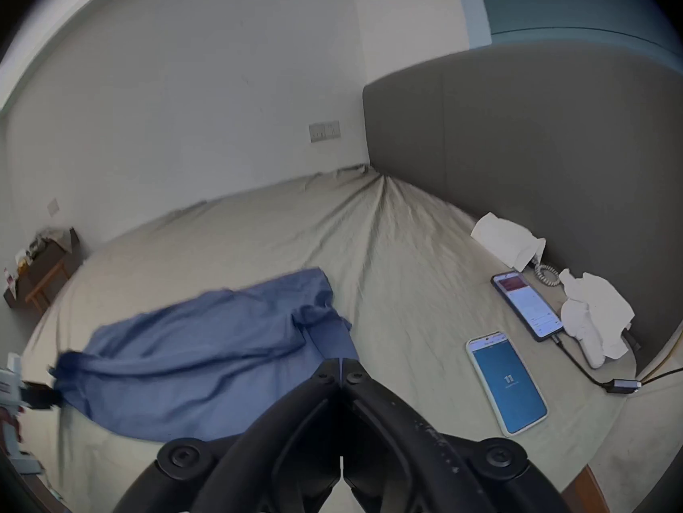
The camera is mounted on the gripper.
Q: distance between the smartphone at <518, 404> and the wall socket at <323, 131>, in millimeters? Looks like 1385 mm.
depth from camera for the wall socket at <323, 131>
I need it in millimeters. The camera is 1166 mm from the wall socket at <323, 131>.
